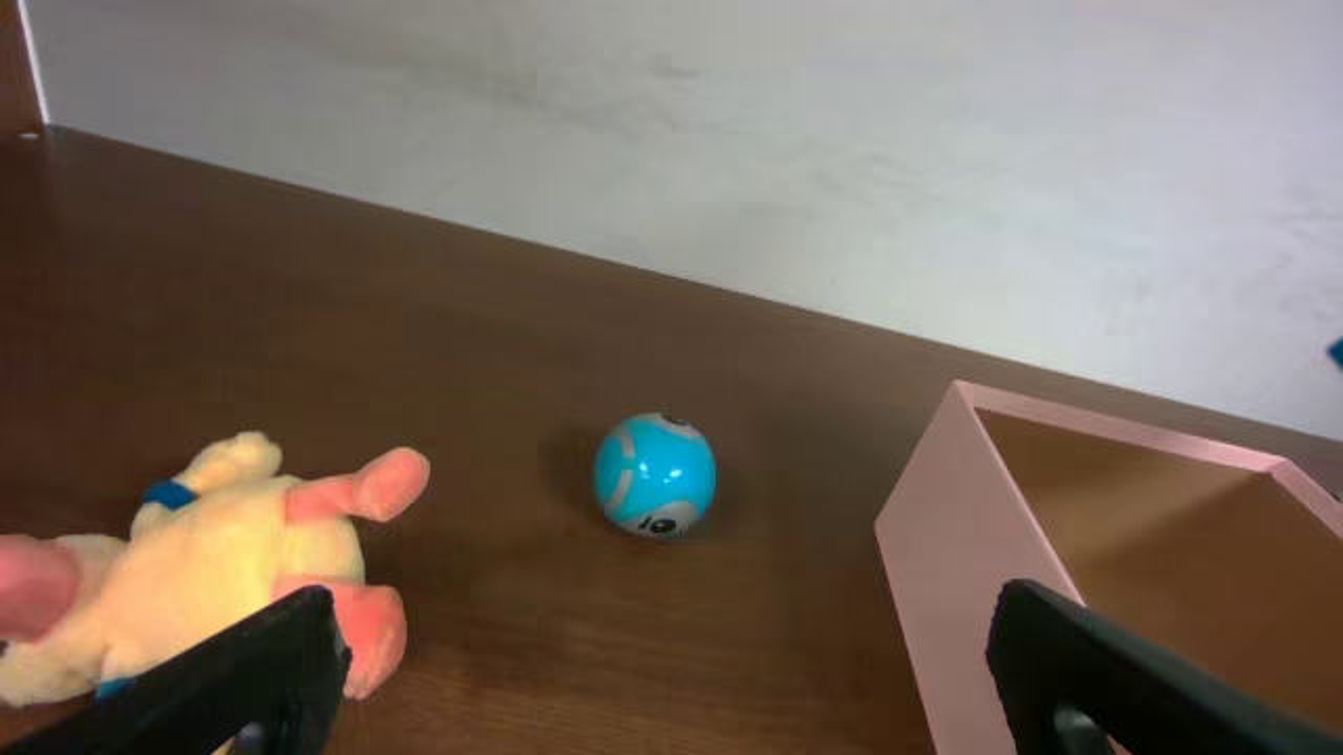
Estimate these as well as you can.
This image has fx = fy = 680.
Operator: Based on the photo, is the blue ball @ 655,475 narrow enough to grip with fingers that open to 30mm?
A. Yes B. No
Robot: B.
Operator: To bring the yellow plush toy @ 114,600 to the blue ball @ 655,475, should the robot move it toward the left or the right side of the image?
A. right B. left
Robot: A.
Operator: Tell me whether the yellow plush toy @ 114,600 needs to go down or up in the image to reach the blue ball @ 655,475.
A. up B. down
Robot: A.
